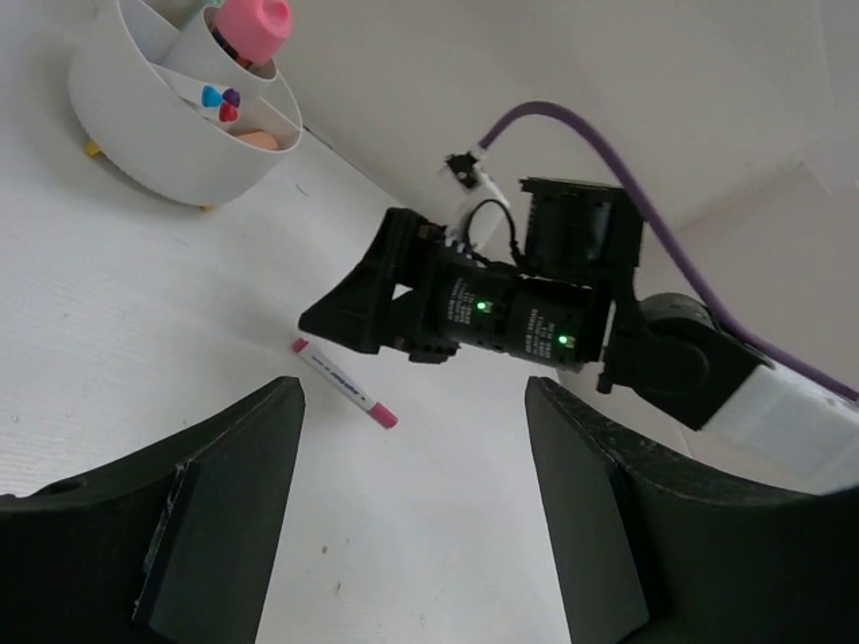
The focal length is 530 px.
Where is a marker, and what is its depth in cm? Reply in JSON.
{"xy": [302, 348], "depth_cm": 44.8}
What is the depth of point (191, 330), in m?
0.37
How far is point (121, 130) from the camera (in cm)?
35.4
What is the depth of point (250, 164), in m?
0.39
